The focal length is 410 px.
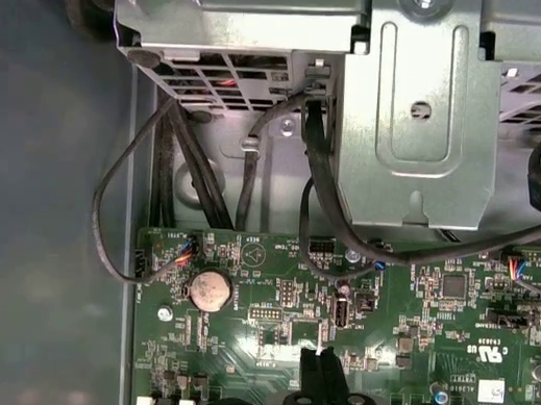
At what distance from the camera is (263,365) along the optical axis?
0.692 ft

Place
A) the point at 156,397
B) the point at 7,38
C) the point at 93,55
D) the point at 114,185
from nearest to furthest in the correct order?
1. the point at 7,38
2. the point at 93,55
3. the point at 114,185
4. the point at 156,397

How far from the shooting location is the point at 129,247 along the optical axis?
210 mm

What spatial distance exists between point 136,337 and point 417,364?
147 millimetres

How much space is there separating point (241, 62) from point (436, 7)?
0.066m

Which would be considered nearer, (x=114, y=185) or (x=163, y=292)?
(x=114, y=185)

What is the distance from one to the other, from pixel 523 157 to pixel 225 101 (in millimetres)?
161

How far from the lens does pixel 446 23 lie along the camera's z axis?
0.127 meters

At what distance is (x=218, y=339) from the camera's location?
0.213 m

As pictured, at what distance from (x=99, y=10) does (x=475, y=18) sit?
128 mm

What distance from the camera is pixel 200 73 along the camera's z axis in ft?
0.534

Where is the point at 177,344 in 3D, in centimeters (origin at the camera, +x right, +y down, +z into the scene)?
(-4.8, 7.4, 21.4)

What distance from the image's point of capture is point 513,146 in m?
0.218

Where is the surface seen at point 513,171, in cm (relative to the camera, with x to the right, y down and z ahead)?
(13.2, -1.7, 21.7)

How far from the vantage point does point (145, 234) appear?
215 mm

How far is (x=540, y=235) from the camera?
18.7 centimetres

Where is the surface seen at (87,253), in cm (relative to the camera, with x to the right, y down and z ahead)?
(-7.6, 2.1, 17.3)

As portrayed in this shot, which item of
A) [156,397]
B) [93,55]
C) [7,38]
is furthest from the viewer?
[156,397]

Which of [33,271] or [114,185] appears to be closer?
[33,271]

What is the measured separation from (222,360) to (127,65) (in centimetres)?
15.5

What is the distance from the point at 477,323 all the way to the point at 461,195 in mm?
112

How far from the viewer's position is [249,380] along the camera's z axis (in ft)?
0.694

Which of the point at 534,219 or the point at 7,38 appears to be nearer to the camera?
the point at 7,38
